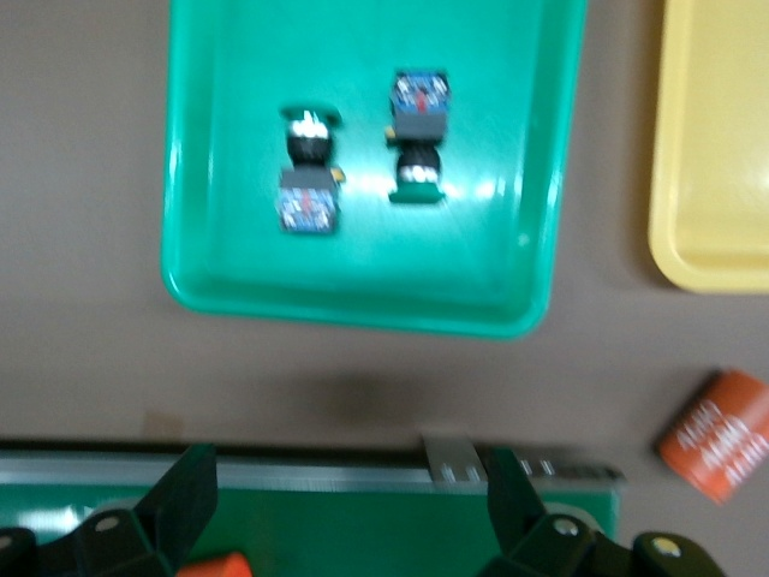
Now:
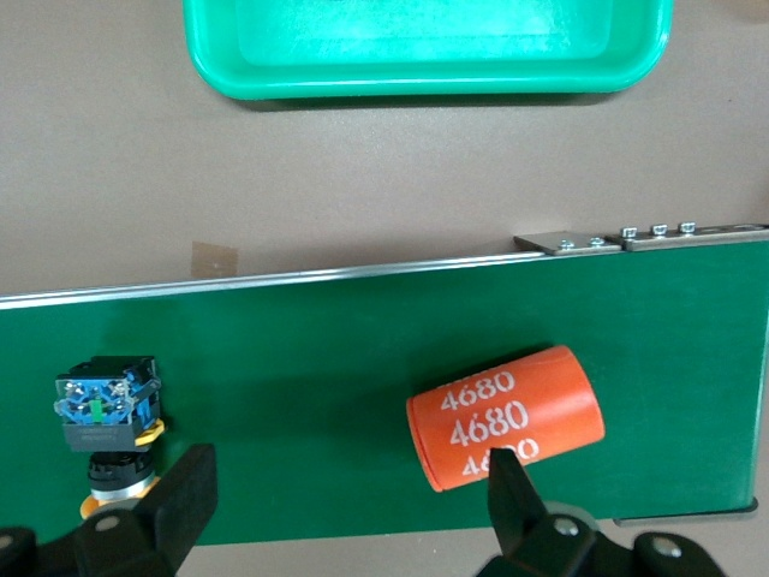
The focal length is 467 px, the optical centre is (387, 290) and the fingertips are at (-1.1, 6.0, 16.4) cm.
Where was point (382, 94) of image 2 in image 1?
[320, 320]
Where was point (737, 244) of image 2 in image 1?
[586, 493]
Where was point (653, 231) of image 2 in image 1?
[520, 467]
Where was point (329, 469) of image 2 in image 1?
out of view
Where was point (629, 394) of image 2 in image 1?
out of view
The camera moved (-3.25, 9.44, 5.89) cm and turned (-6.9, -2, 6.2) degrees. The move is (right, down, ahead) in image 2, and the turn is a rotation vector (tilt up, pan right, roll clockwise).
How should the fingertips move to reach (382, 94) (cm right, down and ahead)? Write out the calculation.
Same point in image 1: (320, 320)
Lens distortion: small
With the camera's turn undone = (320, 320) rotated by (6.9, 2, -6.2) degrees = (337, 270)
Shift in y = 270 - 94 = 176 px
Pixels from centre = 270 - 290 = -20 px
Depth = (focal length * move down - pixels from centre * move ahead) / shift = (467 * 9.44 - (-20) * 5.89) / 176 = (4408.48 - (-117.8)) / 176 = 4526.28 / 176 = 25.7 cm
Right of the camera = (x - centre x) * depth / focal length = (382 - 387) * 25.7 / 467 = -0.3 cm
Down from the camera = (y - centre y) * depth / focal length = (94 - 290) * 25.7 / 467 = -10.8 cm
Offset = (right, down, depth) - fingertips = (-0.3, -10.8, 25.7) - (-1.1, 6.0, 16.4) = (0.8, -16.8, 9.3) cm
Between the fingers? no
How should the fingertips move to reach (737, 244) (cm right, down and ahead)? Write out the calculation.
Same point in image 1: (586, 493)
Lens distortion: small
With the camera's turn undone = (586, 493) rotated by (6.9, 2, -6.2) degrees = (614, 409)
Shift in y = 409 - 244 = 165 px
Pixels from centre = 409 - 290 = 119 px
Depth = (focal length * move down - pixels from centre * move ahead) / shift = (467 * 9.44 - 119 * 5.89) / 165 = (4408.48 - 700.91) / 165 = 3707.57 / 165 = 22.5 cm
Right of the camera ≈ 17.1 cm
Down from the camera ≈ -2.2 cm
Offset = (right, down, depth) - fingertips = (17.1, -2.2, 22.5) - (-1.1, 6.0, 16.4) = (18.2, -8.2, 6.1) cm
Between the fingers? no
